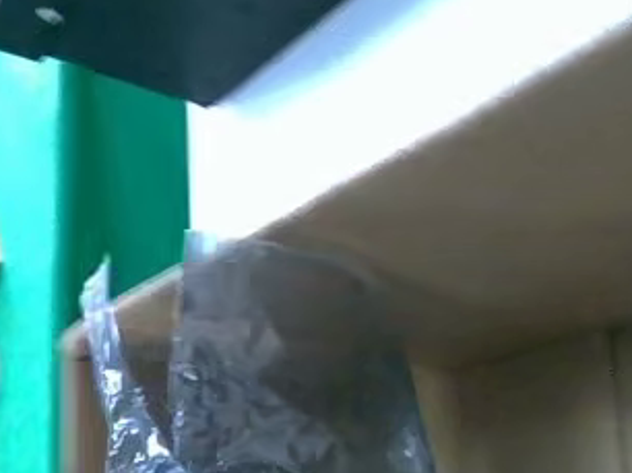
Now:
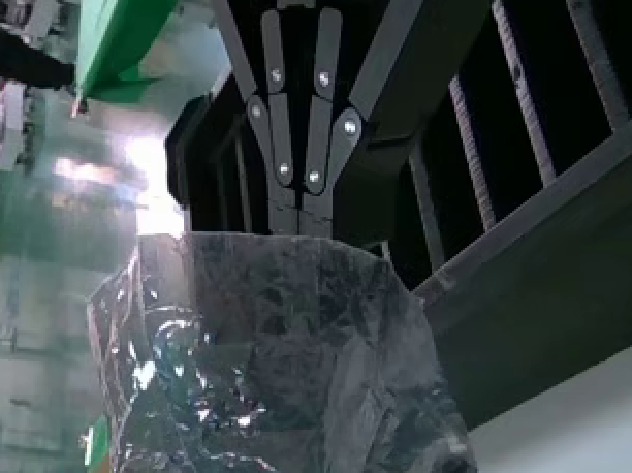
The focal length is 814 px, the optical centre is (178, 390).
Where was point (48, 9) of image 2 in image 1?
out of view
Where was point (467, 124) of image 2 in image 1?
out of view
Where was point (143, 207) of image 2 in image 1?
out of view
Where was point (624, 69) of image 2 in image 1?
out of view
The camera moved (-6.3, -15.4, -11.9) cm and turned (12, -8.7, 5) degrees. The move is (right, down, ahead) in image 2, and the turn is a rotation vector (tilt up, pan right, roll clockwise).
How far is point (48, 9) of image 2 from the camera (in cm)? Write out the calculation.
Same point in image 1: out of view, so can't triangulate
Depth ~ 547.0 cm
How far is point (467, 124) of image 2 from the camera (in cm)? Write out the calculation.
Same point in image 1: out of view, so can't triangulate
Depth ~ 43.0 cm
